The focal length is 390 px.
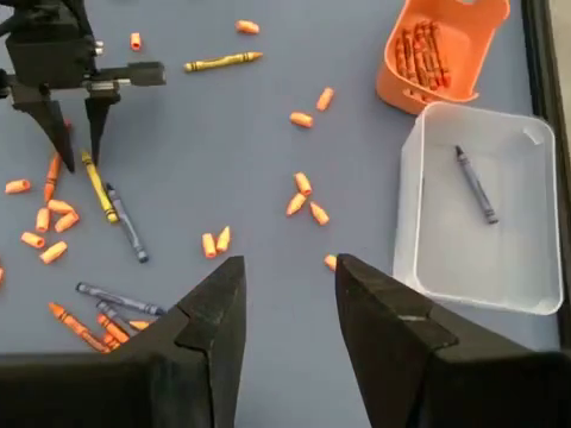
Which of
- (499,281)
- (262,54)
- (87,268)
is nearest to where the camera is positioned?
(87,268)

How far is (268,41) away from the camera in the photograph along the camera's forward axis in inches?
18.19

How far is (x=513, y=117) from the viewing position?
1.278 ft

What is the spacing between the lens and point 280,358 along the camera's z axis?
1.176 ft

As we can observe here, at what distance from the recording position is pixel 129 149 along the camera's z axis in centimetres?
40.2

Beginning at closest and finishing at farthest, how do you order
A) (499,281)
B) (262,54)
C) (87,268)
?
(87,268) → (499,281) → (262,54)

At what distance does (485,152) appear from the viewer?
1.449ft

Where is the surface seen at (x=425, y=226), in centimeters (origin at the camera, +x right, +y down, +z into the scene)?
(14.3, 1.3, 41.3)

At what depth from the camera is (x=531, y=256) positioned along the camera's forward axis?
38.1cm

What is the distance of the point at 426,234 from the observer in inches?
16.18

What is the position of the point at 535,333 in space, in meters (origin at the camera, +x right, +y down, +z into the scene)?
(0.242, 0.116, 0.394)

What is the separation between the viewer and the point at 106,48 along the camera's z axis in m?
0.43

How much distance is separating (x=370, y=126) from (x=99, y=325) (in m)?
0.35

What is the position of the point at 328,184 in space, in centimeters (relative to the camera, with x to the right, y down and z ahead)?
(4.5, -3.1, 41.6)

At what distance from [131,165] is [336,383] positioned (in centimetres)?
29.5

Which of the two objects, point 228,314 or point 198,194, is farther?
point 198,194

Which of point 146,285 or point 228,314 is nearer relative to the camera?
point 228,314

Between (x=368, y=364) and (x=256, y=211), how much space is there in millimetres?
320

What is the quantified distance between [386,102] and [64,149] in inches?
13.70

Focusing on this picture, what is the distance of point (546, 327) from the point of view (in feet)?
1.30

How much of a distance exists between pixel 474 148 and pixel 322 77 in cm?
18.3

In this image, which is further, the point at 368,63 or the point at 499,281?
the point at 368,63

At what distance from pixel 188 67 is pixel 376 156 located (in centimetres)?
23.4
